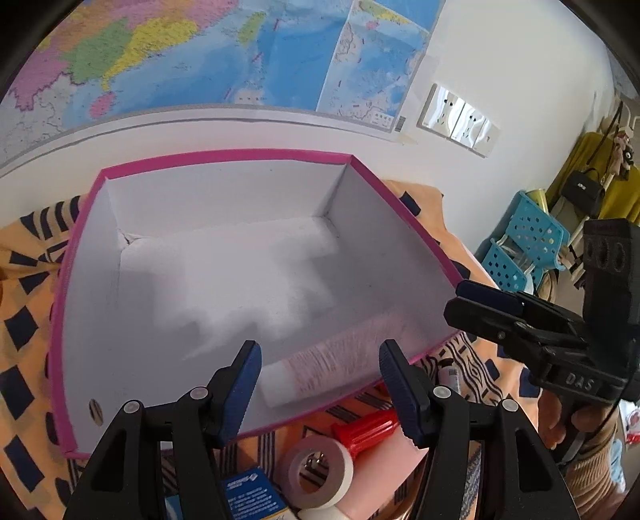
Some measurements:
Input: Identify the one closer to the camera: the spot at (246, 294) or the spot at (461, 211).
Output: the spot at (246, 294)
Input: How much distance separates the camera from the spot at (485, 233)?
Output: 72.3 centimeters
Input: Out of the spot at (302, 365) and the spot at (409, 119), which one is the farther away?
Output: the spot at (409, 119)
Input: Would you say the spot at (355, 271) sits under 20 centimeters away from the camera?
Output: no
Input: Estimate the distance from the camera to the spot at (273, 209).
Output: 30.9 centimeters
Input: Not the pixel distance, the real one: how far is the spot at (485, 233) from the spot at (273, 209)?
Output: 77.4 centimeters
